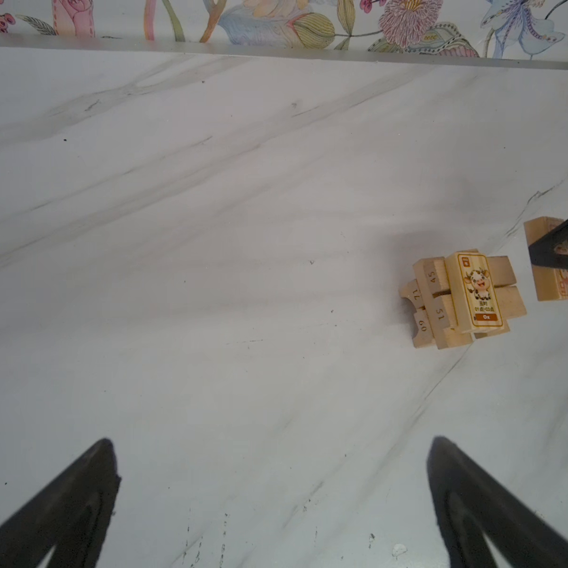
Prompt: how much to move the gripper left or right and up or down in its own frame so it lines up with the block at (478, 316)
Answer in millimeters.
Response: right 161 mm, then down 49 mm

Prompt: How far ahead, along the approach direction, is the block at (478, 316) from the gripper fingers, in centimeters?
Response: 14.4 cm

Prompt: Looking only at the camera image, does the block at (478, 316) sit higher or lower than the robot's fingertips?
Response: higher

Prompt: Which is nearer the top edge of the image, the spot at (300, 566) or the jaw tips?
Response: the jaw tips

